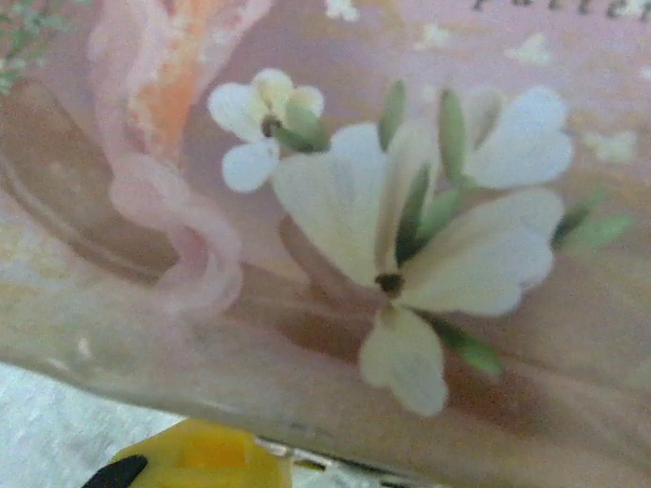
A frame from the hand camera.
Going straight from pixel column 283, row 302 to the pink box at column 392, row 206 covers 1.4 centimetres.
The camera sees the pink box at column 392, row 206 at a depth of 4.1 centimetres.
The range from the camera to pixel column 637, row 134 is 4.0 centimetres.
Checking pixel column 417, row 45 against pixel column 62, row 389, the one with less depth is pixel column 417, row 45.
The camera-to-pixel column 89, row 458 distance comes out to 12.2 centimetres.
